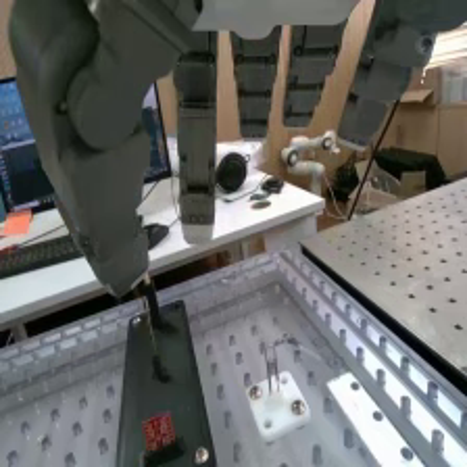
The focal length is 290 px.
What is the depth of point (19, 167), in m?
0.91
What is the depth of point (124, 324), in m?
0.36
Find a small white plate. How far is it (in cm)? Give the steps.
Position in the image: (280, 418)
Opposite edges: (253, 416), (300, 393)
Apparent size = sqrt((300 - 253)^2 + (416 - 393)^2) = 52 px
True size ≈ 3.9 cm
Distance = focal length * true size / apparent size = 290 * 3.9 / 52 = 21.8 cm
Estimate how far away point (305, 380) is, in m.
0.24
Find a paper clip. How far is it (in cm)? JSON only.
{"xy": [274, 367], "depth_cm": 25.7}
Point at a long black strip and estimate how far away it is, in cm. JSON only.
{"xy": [159, 376], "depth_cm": 26.4}
